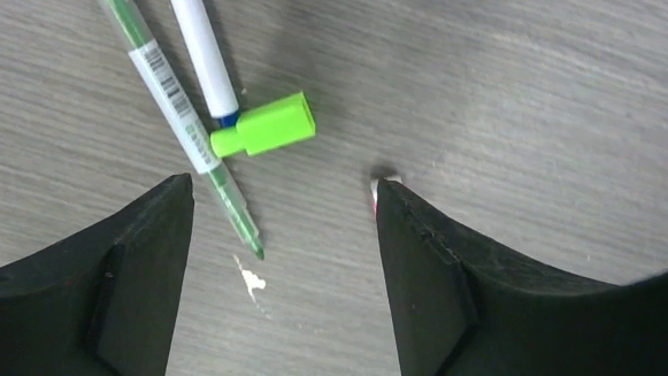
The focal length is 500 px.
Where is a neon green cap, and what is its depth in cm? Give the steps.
Location: (265, 128)
Opposite edges: (214, 149), (310, 112)
Span in the image = sqrt((310 - 214)**2 + (149 - 112)**2) = 103 px
Real span ~ 3.6 cm
Depth = focal length * real span / span in the image = 500 * 3.6 / 103 = 17.5 cm
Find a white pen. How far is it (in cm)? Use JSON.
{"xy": [189, 9], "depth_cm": 15.5}
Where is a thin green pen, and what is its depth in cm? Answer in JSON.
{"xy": [155, 78], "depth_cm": 16.2}
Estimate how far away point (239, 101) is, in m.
0.173
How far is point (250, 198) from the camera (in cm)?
18.9
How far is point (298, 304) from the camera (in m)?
0.209
